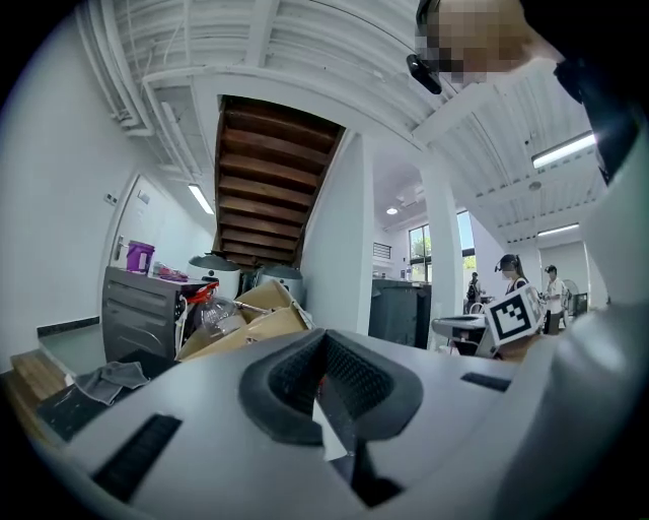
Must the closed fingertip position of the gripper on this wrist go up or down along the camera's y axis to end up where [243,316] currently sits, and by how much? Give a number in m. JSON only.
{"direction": "down", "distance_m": 0.299}

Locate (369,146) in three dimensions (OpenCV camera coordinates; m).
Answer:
(0.421, -1.038, 1.214)

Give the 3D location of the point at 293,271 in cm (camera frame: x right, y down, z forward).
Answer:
(-34.3, 15.3, 167.1)

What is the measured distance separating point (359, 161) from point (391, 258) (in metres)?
4.064

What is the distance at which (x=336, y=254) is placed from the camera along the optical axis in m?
1.361

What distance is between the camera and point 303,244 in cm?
263.4

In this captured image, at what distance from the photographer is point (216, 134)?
1.084 m

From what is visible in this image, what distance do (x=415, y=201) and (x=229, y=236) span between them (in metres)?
3.868

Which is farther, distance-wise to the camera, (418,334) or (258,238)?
(258,238)

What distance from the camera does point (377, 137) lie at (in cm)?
120.3

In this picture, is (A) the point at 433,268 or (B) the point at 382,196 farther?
(B) the point at 382,196

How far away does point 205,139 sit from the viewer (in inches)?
46.53

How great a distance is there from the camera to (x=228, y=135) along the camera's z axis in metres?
1.149

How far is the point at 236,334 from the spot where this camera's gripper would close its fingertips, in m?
0.550

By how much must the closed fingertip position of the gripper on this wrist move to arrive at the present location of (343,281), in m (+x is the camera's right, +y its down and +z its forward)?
(0.136, 0.130, 1.045)

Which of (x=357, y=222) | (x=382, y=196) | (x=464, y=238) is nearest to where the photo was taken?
(x=357, y=222)

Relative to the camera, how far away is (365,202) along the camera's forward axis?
1.064 meters

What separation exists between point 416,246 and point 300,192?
13.952ft

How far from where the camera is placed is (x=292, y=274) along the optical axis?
162.9 centimetres

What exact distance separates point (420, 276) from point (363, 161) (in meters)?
4.316

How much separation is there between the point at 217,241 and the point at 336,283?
2048 mm

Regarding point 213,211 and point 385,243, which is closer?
point 213,211

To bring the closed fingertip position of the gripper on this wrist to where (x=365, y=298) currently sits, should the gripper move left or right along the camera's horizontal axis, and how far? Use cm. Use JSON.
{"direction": "right", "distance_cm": 25.3}

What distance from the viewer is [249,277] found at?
7.167 ft

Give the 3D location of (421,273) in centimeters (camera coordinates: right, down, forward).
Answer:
(298.6, 48.7, 424.8)

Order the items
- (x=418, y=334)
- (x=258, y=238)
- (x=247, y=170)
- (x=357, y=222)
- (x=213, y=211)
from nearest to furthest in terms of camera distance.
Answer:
1. (x=357, y=222)
2. (x=418, y=334)
3. (x=247, y=170)
4. (x=258, y=238)
5. (x=213, y=211)

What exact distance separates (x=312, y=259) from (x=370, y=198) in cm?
117.8
